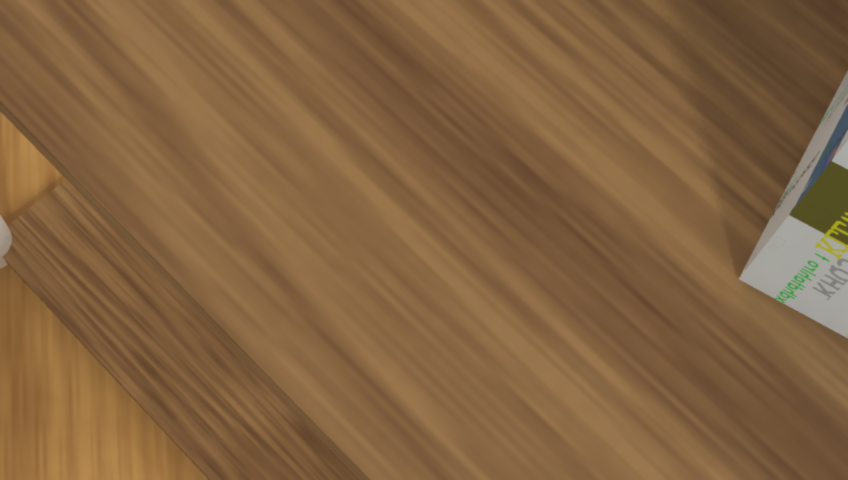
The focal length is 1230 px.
What's the distance to the point at (147, 218) from the camera position?
Roughly 20.9cm
How far off is the point at (807, 28) from the point at (102, 180)?
Roughly 13.2cm
depth of the point at (695, 351)
Roughly 20.5cm
Estimate depth: the point at (346, 185).
Roughly 21.4cm
At what distance from the camera does the point at (807, 28) appear?
Roughly 23.1cm
